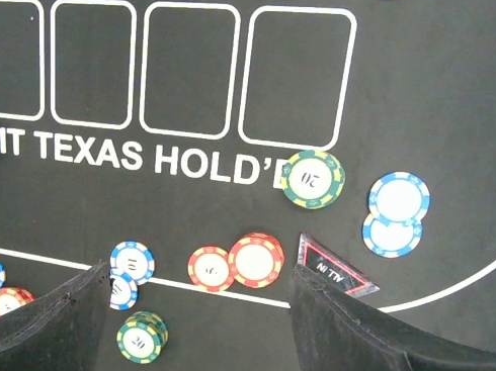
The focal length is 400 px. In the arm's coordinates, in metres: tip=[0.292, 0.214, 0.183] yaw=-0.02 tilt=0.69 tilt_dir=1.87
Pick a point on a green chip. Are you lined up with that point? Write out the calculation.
Green chip: pixel (313, 181)
Spot straight below the gripper: (254, 202)
Offset right in the picture ≈ 0.044 m
Offset up in the picture ≈ 0.019 m
Picture right, in the arm's axes = (cos(yaw), sin(yaw)) = (cos(-0.02), sin(-0.02)) = (1.000, -0.020)
Picture up, in the arm's axes = (-sin(yaw), cos(yaw)) = (0.020, 1.000)
Move = offset right · picture right + offset up · picture up = 0.044 · (1.000, -0.020) + 0.019 · (0.020, 1.000) = (0.044, 0.018) m
New position = tip + move = (0.292, 0.214) + (0.044, 0.018) = (0.336, 0.232) m
Length of the move = √(0.044² + 0.018²) = 0.048 m
Lined up (within 0.02 m)? 0.048 ≥ 0.02, so no
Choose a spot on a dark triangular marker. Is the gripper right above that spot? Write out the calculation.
Dark triangular marker: pixel (341, 275)
Spot straight below the gripper: (254, 202)
Offset right in the picture ≈ 0.068 m
Offset up in the picture ≈ -0.053 m
Picture right, in the arm's axes = (cos(yaw), sin(yaw)) = (cos(-0.02), sin(-0.02)) = (1.000, -0.020)
Picture up, in the arm's axes = (-sin(yaw), cos(yaw)) = (0.020, 1.000)
Move = offset right · picture right + offset up · picture up = 0.068 · (1.000, -0.020) + (-0.053) · (0.020, 1.000) = (0.067, -0.054) m
New position = tip + move = (0.292, 0.214) + (0.067, -0.054) = (0.359, 0.160) m
Length of the move = √(0.067² + (-0.054)²) = 0.086 m
Lined up (within 0.02 m)? 0.086 ≥ 0.02, so no
